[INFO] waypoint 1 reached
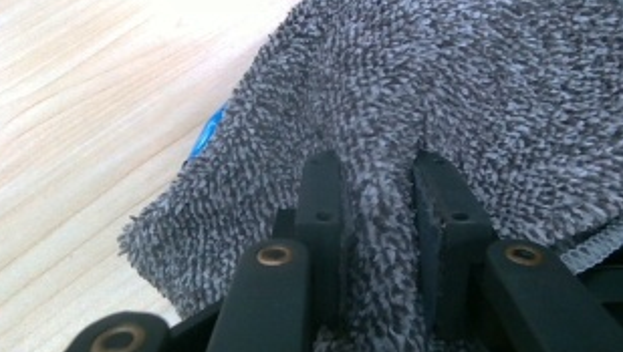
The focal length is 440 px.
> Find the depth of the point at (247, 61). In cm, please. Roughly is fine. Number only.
18
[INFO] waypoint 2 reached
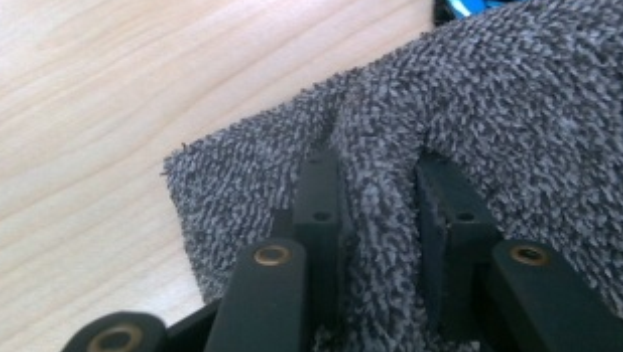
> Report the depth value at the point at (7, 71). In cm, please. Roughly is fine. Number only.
17
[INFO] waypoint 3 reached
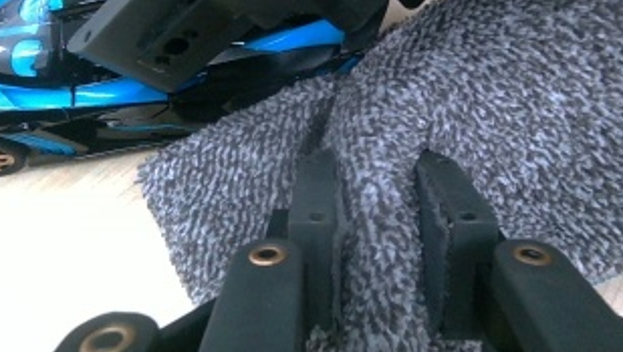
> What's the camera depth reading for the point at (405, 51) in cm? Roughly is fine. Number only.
9
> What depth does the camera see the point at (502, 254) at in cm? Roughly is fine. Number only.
6
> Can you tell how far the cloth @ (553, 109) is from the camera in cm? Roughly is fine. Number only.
8
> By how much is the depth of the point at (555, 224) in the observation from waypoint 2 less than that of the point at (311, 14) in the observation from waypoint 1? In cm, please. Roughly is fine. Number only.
4
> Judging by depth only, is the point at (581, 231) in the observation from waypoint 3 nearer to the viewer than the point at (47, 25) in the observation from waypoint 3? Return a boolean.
true
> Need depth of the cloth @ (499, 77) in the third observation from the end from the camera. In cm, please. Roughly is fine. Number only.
10
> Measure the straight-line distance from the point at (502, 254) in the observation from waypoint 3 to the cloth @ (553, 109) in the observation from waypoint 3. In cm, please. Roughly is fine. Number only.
4
